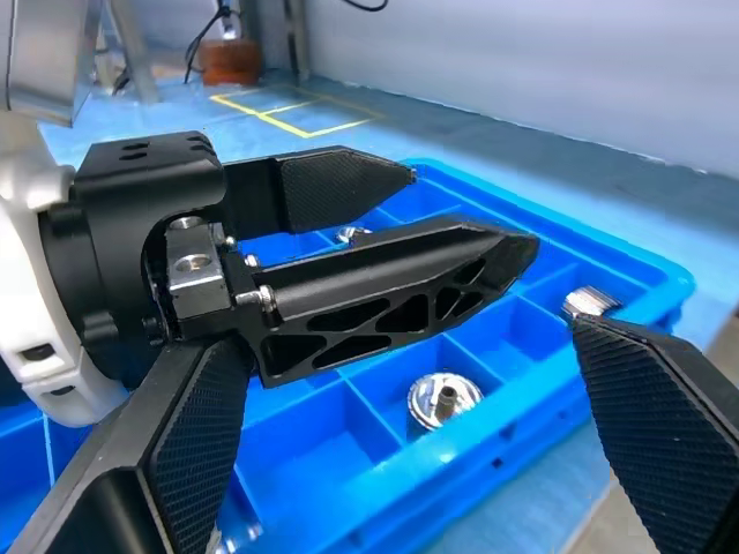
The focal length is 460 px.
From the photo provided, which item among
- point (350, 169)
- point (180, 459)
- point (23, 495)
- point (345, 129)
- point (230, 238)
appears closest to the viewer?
point (180, 459)

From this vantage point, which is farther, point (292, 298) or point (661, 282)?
point (661, 282)

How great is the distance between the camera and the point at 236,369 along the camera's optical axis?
0.084 m

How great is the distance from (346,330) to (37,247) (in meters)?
0.067

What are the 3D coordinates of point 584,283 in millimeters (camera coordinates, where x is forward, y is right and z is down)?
(264, 129, 4)

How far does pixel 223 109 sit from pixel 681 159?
69.7cm

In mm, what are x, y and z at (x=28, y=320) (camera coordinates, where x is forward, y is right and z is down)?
(88, -65, 9)

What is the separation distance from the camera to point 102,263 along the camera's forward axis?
97mm

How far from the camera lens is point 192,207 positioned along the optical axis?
0.337 feet

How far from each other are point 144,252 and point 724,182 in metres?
0.601

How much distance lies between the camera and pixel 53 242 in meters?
0.096

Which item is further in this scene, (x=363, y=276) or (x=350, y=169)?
(x=350, y=169)

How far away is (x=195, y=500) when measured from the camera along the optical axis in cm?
6.8

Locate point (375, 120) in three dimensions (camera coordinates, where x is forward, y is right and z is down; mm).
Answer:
(731, 22, -249)

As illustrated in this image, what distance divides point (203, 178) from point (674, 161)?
578 millimetres

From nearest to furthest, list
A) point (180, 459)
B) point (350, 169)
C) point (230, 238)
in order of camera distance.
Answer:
point (180, 459)
point (230, 238)
point (350, 169)

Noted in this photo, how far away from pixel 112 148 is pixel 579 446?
229 mm

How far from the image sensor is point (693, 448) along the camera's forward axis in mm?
65

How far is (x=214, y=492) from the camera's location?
0.075 meters

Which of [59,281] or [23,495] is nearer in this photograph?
[59,281]

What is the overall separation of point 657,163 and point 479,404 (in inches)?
20.14

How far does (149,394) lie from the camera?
2.68 inches

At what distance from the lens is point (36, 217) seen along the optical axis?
0.099m
